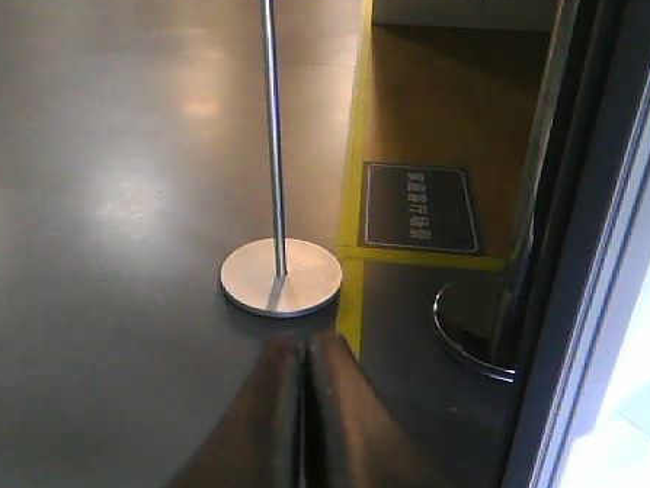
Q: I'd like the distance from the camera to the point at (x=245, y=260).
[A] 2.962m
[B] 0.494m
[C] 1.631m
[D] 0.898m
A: C
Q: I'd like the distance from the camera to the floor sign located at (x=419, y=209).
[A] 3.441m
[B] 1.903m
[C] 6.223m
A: B
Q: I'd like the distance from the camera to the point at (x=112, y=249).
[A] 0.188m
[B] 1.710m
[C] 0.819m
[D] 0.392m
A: B
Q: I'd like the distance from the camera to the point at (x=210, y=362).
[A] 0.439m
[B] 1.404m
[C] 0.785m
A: B
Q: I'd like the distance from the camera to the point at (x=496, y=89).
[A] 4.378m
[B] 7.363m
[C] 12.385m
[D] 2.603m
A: D
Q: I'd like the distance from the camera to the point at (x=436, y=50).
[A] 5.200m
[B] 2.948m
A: B
